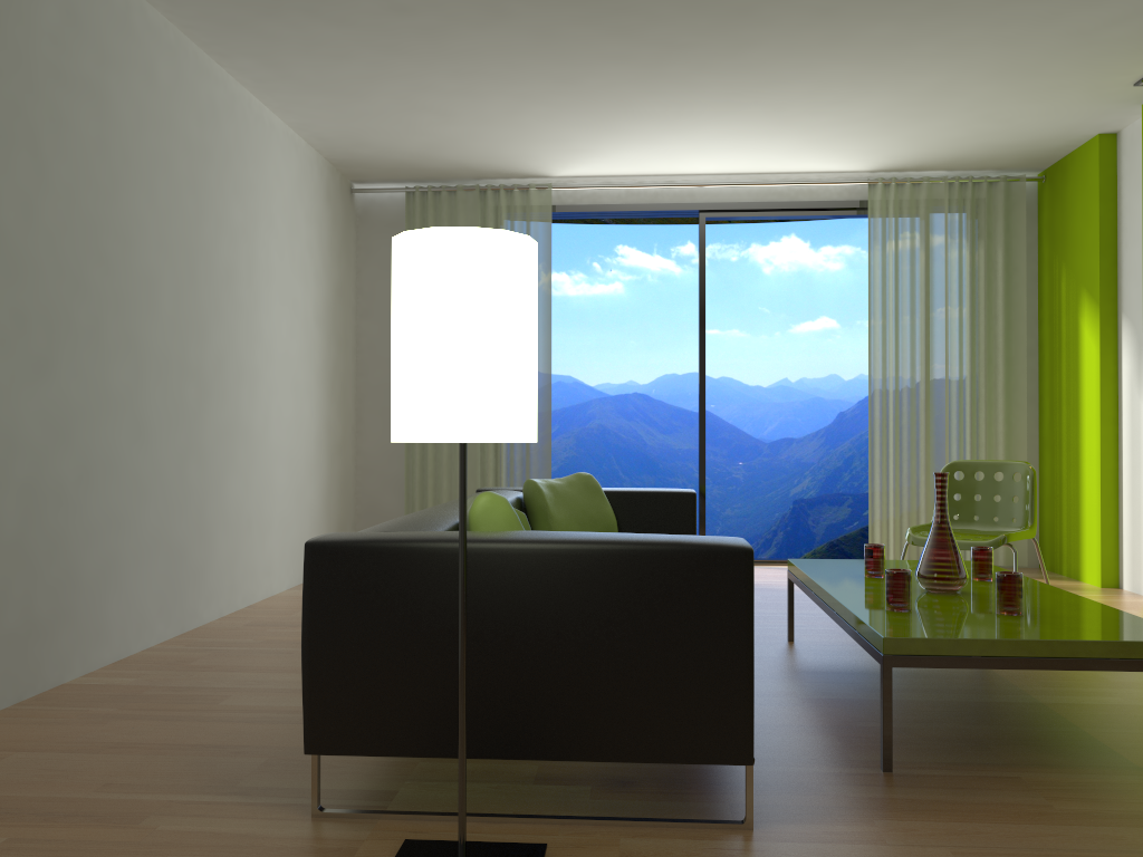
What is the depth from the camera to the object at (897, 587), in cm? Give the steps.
Opposite edges: (898, 567), (898, 612)
Real size across the line of sight: about 13.3 cm
Apparent size = 612 - 567 = 45 px
Focal length: about 990 px
Depth = focal length * real size / apparent size = 990 * 13.3 / 45 = 292.6 cm
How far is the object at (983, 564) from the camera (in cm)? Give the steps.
Opposite edges: (982, 546), (982, 581)
Real size across the line of sight: about 12.8 cm
Apparent size = 581 - 546 = 35 px
Depth = focal length * real size / apparent size = 990 * 12.8 / 35 = 362.1 cm
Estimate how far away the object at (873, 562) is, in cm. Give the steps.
Opposite edges: (874, 543), (874, 578)
Real size across the line of sight: about 13.0 cm
Apparent size = 578 - 543 = 35 px
Depth = focal length * real size / apparent size = 990 * 13.0 / 35 = 367.7 cm
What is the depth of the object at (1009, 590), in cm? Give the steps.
Opposite edges: (1009, 571), (1009, 615)
Real size across the line of sight: about 13.0 cm
Apparent size = 615 - 571 = 44 px
Depth = focal length * real size / apparent size = 990 * 13.0 / 44 = 292.5 cm
